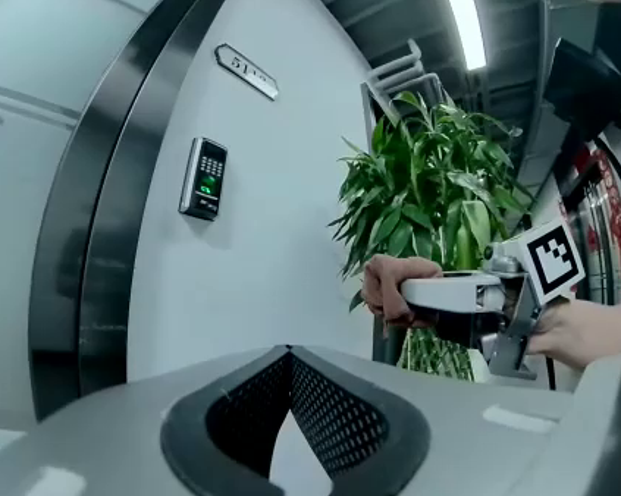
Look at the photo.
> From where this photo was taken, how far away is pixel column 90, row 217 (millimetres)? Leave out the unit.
276
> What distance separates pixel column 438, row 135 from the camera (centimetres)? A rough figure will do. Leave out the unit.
55
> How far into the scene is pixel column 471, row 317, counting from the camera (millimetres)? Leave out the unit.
212
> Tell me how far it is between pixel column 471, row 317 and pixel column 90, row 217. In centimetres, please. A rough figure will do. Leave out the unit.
57
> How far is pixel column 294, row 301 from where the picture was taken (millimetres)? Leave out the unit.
667
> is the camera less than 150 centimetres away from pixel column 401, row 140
yes
